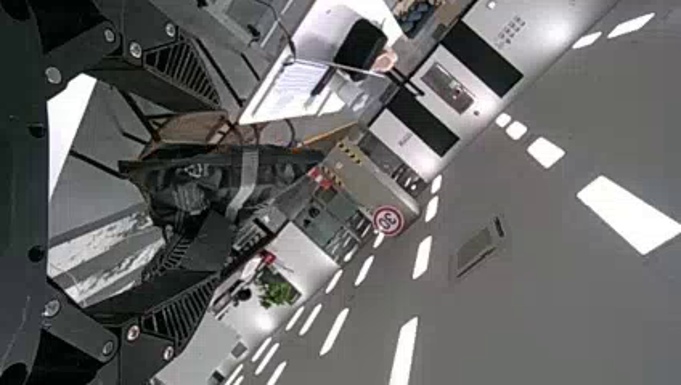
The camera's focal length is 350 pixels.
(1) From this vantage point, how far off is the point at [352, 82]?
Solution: 1.51 meters
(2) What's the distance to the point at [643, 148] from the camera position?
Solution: 3.08 meters
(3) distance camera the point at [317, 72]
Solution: 1.33 meters
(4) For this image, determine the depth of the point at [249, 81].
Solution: 2.55 meters
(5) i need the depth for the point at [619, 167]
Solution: 3.15 meters
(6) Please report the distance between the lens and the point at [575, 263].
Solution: 2.64 meters
